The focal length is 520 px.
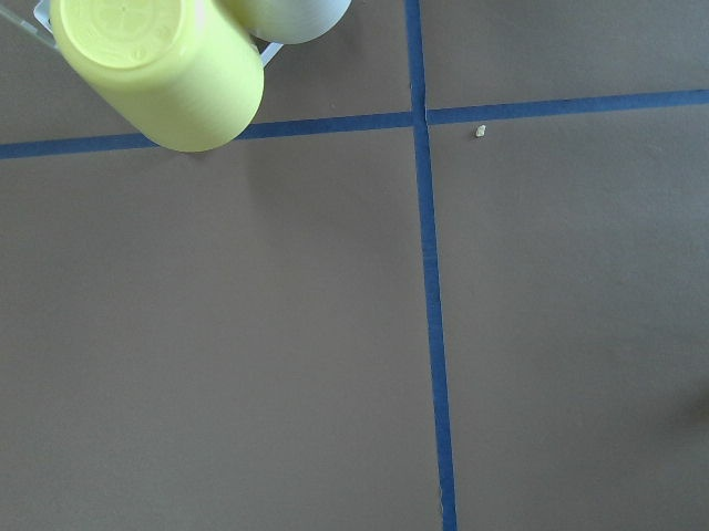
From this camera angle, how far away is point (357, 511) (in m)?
0.350

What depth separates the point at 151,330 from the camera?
1.135 ft

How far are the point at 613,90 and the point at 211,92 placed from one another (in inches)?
10.49

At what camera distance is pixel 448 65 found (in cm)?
34.0

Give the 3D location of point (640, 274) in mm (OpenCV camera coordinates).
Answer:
(191, 4, 344)

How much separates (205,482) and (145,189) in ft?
0.663

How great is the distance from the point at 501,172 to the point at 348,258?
0.382 ft

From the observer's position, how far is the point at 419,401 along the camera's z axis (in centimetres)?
34.8

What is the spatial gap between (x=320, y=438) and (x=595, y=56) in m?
0.314

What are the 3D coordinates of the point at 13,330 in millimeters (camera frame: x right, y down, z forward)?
(-230, 42, 346)

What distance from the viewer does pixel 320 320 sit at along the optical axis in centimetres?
34.6

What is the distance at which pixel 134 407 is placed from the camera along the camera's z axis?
34.8cm

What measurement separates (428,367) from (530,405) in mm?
73

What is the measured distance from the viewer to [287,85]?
0.341 m

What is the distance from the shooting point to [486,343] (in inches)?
13.63

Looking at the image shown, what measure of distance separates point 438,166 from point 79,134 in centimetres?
23.9

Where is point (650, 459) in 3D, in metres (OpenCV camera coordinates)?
(0.201, 0.130, 0.349)

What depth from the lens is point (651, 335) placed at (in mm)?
346
